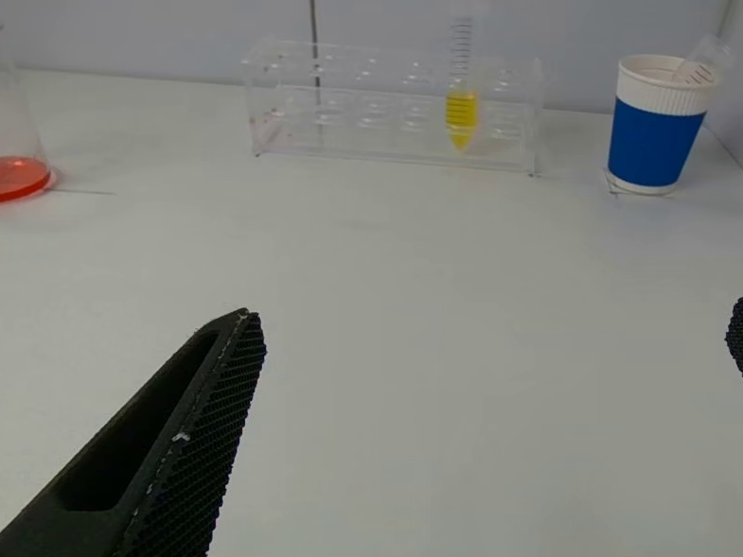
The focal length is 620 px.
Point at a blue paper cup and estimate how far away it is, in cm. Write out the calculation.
Position in the image: (660, 105)
Endpoints: (654, 194), (670, 57)
Apparent span = sqrt((670 - 654)**2 + (194 - 57)**2) = 138 px
Real span ~ 11.0 cm
Depth = focal length * real span / apparent span = 620 * 11.0 / 138 = 49.4 cm
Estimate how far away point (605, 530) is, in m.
0.248
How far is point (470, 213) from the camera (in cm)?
45.4
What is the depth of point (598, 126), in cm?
61.9
